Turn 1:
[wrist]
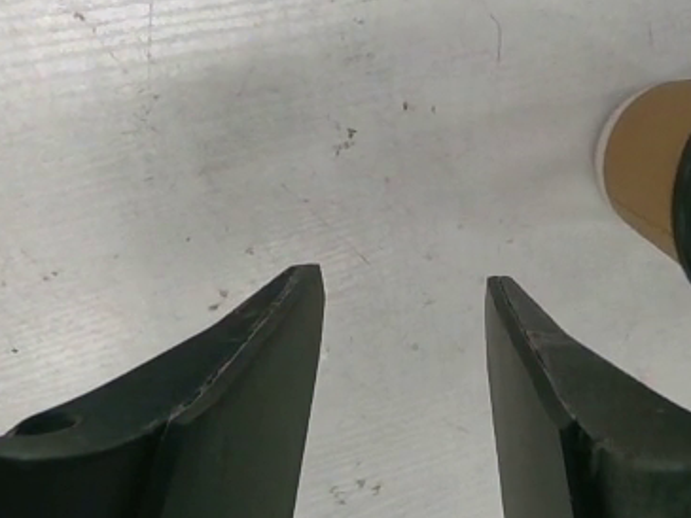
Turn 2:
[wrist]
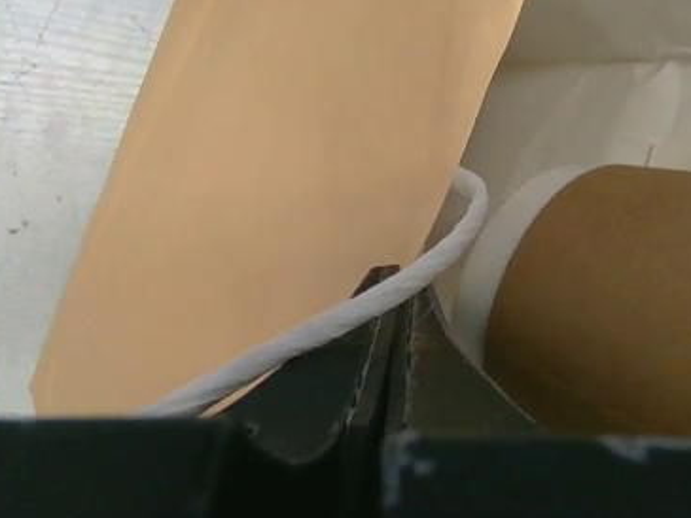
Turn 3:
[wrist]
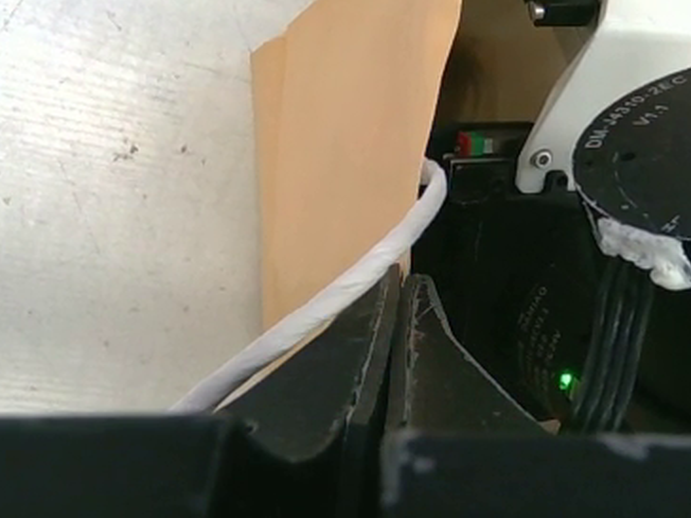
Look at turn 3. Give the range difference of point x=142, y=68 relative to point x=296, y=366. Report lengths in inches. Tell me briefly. Around 10.7 in deeper.
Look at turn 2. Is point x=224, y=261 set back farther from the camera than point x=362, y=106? yes
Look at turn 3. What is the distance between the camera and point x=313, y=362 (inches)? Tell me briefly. Close to 3.8 in.
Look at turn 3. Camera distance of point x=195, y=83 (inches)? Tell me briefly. 14.9 in from the camera.
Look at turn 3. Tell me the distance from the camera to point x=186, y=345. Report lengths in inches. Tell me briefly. Maybe 15.3 in.
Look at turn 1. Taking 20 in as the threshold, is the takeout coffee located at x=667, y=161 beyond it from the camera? no
